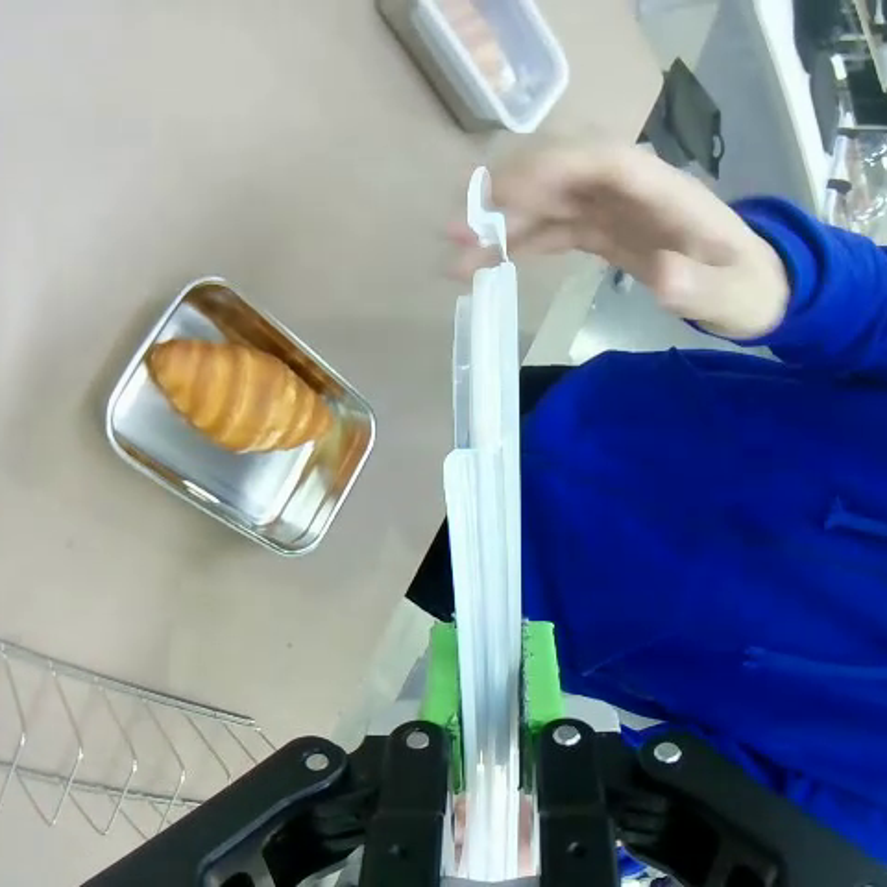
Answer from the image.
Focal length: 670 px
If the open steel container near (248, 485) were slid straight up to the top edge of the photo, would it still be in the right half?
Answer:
no
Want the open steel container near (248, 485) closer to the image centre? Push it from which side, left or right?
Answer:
left
